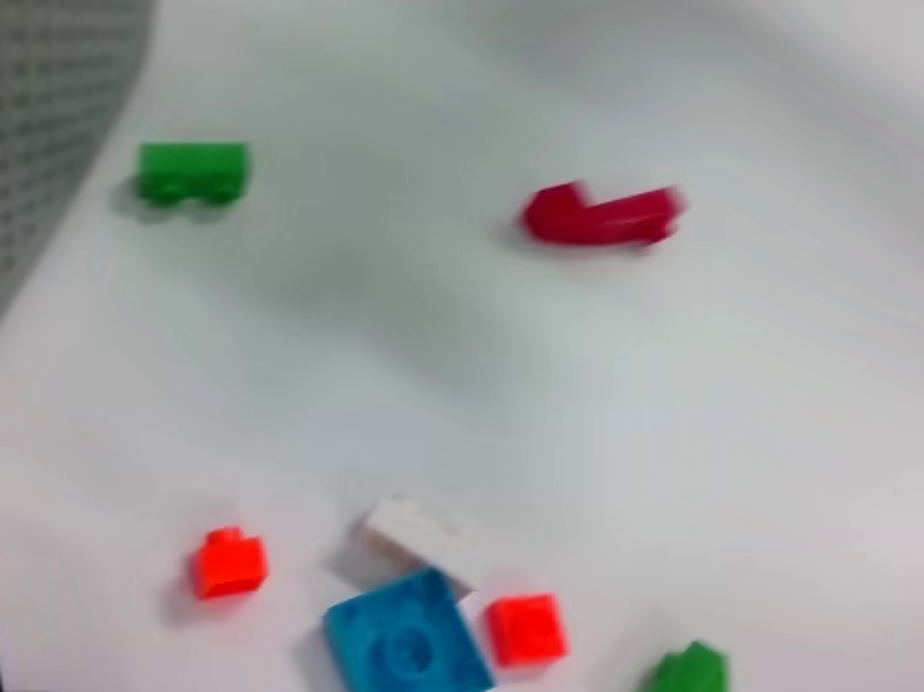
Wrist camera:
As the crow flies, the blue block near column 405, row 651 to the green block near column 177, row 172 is 5.6 inches.
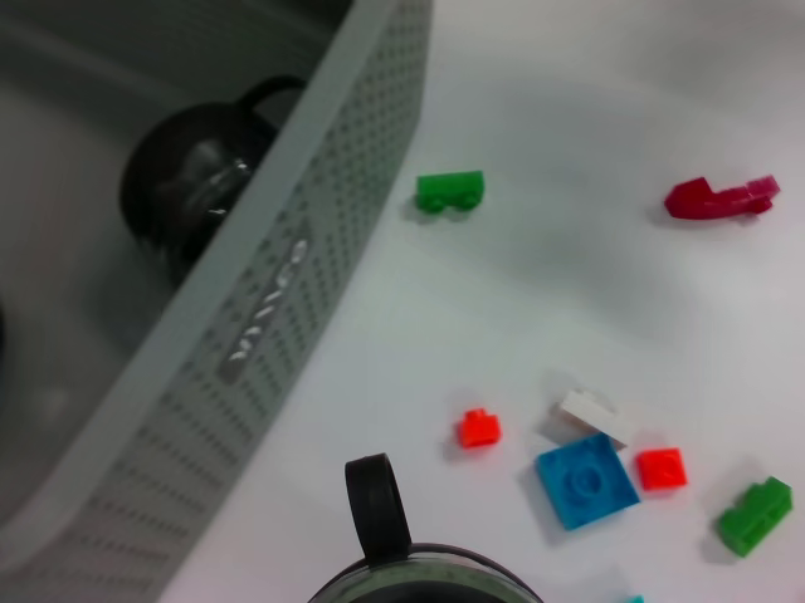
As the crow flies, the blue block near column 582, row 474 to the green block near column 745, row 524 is 2.5 inches.
